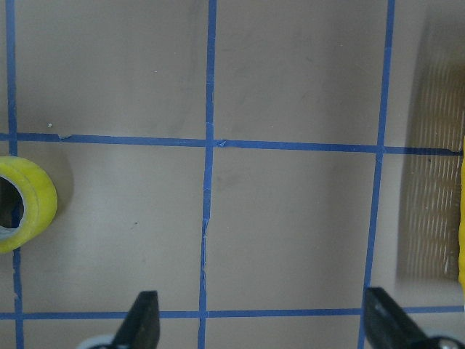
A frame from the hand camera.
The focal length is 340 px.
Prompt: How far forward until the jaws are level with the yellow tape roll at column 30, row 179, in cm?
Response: 23.1 centimeters

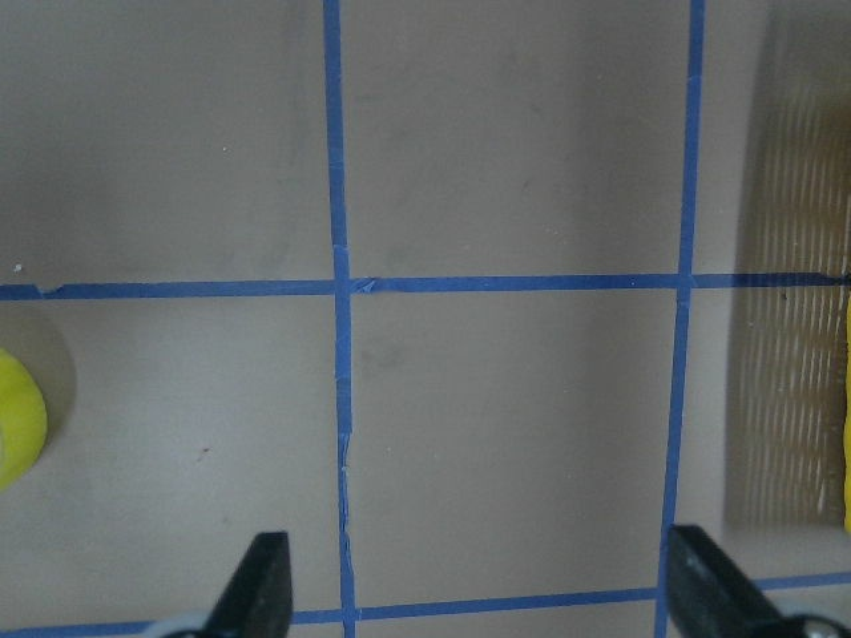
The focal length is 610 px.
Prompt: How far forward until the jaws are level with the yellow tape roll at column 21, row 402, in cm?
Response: 21.5 centimeters

